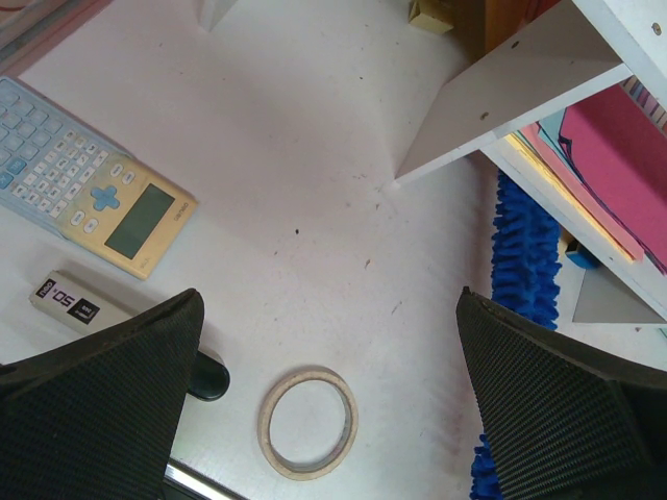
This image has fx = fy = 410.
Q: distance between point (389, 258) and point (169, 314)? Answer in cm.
They're about 33.3 cm apart.

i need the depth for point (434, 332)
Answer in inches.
Approximately 17.5 in.

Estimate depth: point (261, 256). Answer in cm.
Its depth is about 37.4 cm.

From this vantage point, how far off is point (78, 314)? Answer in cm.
I'd estimate 27.2 cm.

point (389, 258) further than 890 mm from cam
No.

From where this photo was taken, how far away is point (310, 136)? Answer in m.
Looks like 0.415 m.

